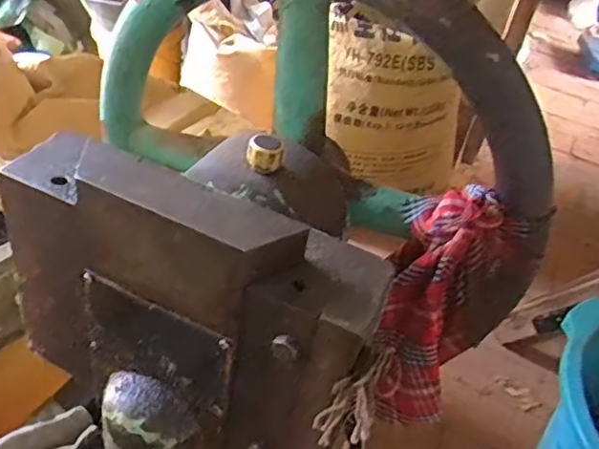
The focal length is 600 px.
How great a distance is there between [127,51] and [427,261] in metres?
0.266

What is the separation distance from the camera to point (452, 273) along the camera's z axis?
1.327ft

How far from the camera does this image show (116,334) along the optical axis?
33.4cm

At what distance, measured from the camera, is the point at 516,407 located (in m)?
1.205

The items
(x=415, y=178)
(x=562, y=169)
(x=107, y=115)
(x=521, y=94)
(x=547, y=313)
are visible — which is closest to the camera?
(x=521, y=94)

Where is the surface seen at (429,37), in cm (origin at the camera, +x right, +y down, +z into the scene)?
(7.4, -10.7, 34.7)

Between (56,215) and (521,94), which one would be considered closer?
(56,215)

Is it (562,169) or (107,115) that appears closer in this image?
(107,115)

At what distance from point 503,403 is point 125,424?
3.385ft

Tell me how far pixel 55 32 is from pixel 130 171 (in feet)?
6.706

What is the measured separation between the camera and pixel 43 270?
0.335 meters

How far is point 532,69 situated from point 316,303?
8.699 feet

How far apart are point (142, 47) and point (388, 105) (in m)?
0.926

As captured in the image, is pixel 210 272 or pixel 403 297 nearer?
pixel 210 272

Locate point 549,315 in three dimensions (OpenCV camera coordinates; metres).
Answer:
(0.470, 0.172, 1.149)

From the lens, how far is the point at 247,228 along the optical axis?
27.0 centimetres

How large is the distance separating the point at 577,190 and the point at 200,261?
1738 millimetres

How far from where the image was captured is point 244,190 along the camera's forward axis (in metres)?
0.349

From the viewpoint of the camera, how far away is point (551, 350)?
1.333m

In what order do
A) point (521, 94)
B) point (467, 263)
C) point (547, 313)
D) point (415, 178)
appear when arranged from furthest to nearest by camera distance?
point (415, 178) → point (547, 313) → point (467, 263) → point (521, 94)

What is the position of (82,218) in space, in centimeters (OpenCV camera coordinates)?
(-10.7, -0.3, 29.4)

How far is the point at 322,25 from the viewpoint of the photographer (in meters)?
0.376

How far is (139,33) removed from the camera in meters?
0.430
